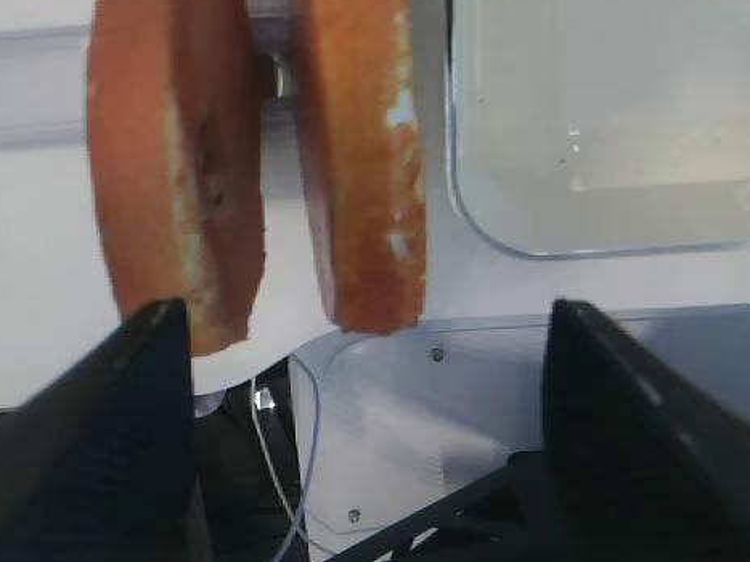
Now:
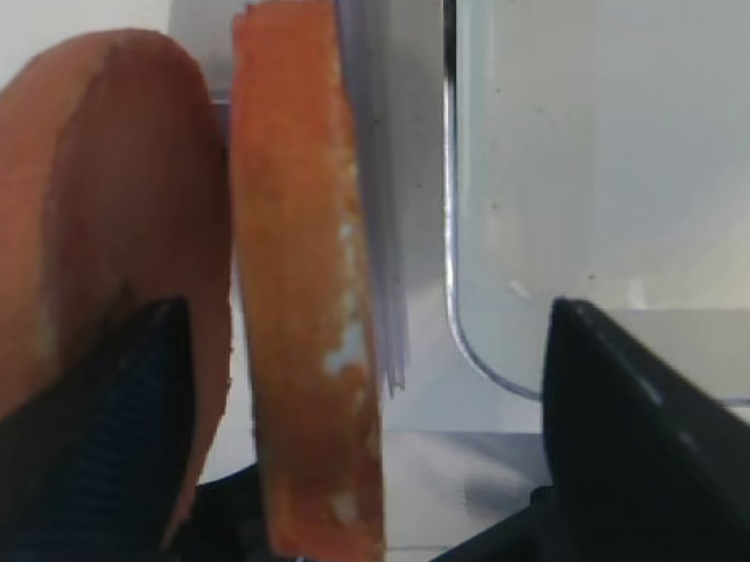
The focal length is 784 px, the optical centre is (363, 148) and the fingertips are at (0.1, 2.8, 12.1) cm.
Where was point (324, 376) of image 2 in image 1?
[386, 128]
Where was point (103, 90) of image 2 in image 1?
out of view
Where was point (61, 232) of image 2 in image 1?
[178, 41]
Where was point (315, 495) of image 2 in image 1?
[375, 231]
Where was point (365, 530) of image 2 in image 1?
[413, 265]
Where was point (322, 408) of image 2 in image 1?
[384, 154]
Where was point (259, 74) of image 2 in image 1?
out of view
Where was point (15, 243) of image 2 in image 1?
[148, 41]
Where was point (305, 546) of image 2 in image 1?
[364, 287]
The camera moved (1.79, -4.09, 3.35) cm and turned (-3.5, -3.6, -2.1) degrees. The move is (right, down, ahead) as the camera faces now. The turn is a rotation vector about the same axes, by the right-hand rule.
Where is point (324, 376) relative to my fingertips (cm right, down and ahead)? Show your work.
In image 1: (386, 128)
Lens distortion: small
Corrected for the turn = (386, 128) rotated by (3.5, 3.6, 2.1) degrees = (437, 82)
Shift in y = 82 - 376 = -294 px
Pixels from centre = 82 - 148 = -66 px
Depth = (focal length * move down - pixels from centre * move ahead) / shift = (784 * (-4.09) - (-66) * 3.35) / (-294) = (-3206.56 - (-221.1)) / (-294) = -2985.46 / (-294) = 10.2 cm
Right of the camera = (x - centre x) * depth / focal length = (324 - 363) * 10.2 / 784 = -0.5 cm
Down from the camera = (y - centre y) * depth / focal length = (376 - 148) * 10.2 / 784 = 3.0 cm
Offset = (right, down, depth) - fingertips = (-0.5, 3.0, 10.2) - (0.1, 2.8, 12.1) = (-0.6, 0.2, -1.9) cm
Would closing now pinch that exact spot? yes
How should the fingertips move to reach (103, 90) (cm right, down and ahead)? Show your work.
In image 1: out of view, so can't triangulate
Depth by eye ≈ 12.4 cm
Right of the camera = (x - centre x) * depth / focal length = (103 - 363) * 12.4 / 784 = -4.1 cm
Down from the camera = (y - centre y) * depth / focal length = (90 - 148) * 12.4 / 784 = -0.9 cm
Offset = (right, down, depth) - fingertips = (-4.1, -0.9, 12.4) - (0.1, 2.8, 12.1) = (-4.2, -3.7, 0.3) cm
Would closing now pinch that exact spot? no
